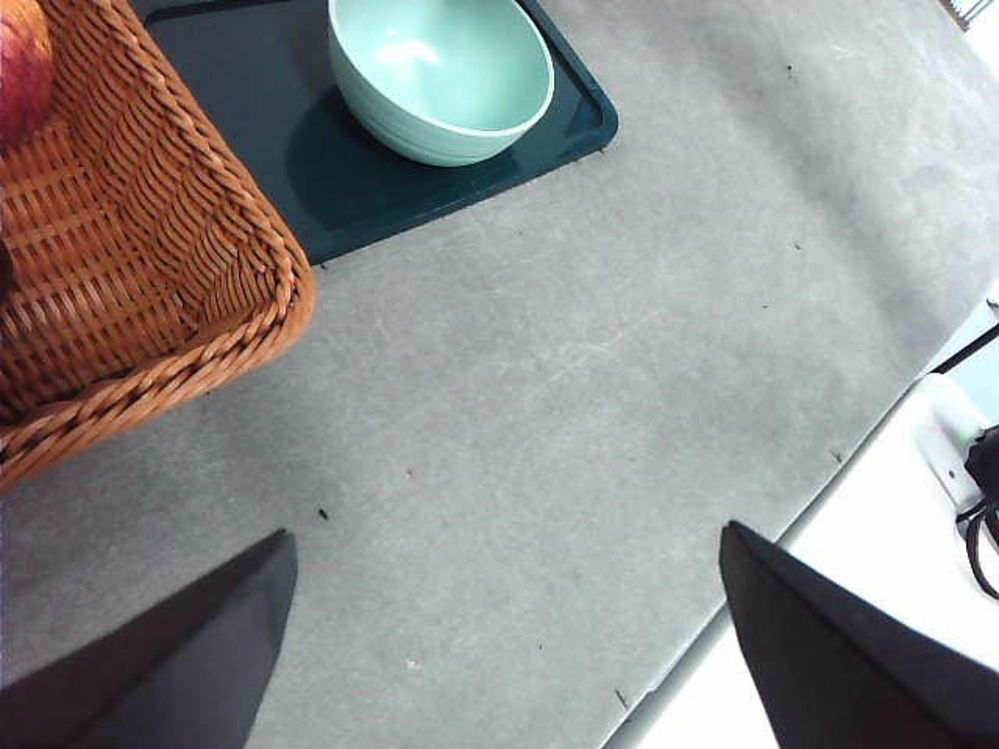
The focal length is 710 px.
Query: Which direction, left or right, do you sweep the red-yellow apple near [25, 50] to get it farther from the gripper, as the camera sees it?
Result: left
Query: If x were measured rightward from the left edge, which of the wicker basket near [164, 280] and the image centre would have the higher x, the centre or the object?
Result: the centre
